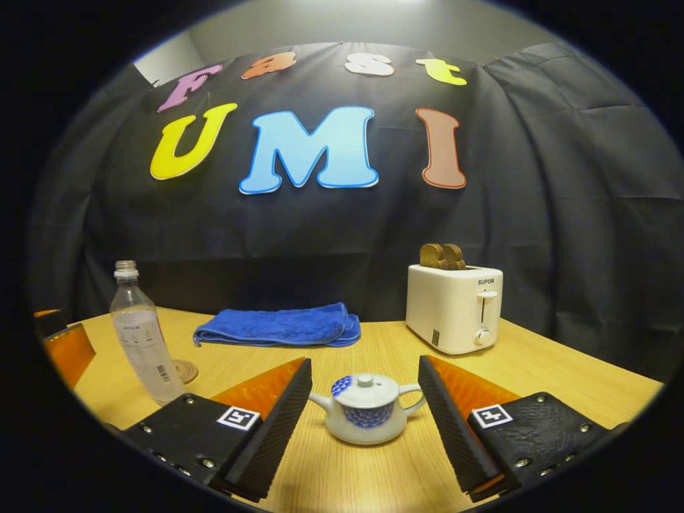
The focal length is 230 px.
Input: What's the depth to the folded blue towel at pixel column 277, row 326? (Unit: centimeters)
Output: 44.3 cm
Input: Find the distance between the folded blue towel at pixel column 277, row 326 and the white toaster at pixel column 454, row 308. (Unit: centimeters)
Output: 34.4 cm
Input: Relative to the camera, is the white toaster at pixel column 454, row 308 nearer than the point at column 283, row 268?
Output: yes
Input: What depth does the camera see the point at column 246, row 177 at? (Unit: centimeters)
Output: 52.2 cm
